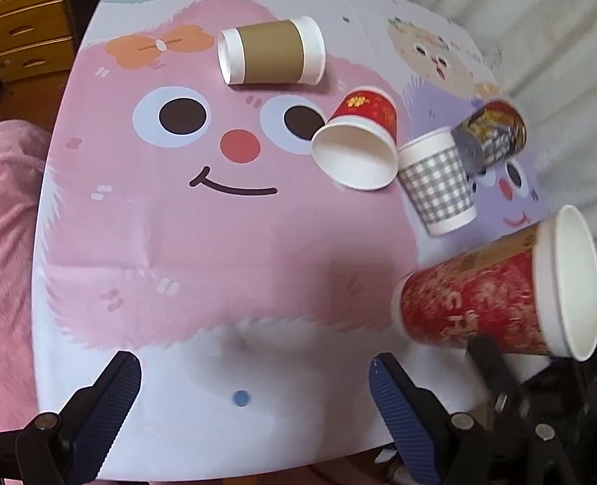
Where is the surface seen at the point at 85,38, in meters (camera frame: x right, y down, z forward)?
(-0.245, -0.257, 0.269)

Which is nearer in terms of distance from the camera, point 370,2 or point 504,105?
point 504,105

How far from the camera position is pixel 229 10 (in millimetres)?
349

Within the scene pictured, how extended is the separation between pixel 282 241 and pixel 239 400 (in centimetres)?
13.9

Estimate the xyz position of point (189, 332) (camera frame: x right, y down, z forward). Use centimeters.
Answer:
(-8.4, 6.9, 23.3)

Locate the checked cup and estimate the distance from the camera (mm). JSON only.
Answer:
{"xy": [439, 182], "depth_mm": 299}

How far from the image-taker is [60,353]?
0.618 ft

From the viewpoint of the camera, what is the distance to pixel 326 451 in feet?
0.813

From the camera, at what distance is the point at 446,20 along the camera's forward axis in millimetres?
603

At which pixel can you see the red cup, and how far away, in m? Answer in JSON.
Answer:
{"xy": [497, 293], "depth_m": 0.186}

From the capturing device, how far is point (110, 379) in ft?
0.277

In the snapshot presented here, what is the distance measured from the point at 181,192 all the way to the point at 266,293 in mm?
112

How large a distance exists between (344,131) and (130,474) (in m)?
0.343

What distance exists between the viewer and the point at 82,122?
24.2 centimetres

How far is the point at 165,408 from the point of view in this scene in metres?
0.210

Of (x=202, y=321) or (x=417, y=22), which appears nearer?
(x=202, y=321)

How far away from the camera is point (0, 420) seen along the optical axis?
0.766 feet

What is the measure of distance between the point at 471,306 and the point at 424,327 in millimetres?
62

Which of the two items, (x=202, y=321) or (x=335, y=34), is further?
(x=335, y=34)
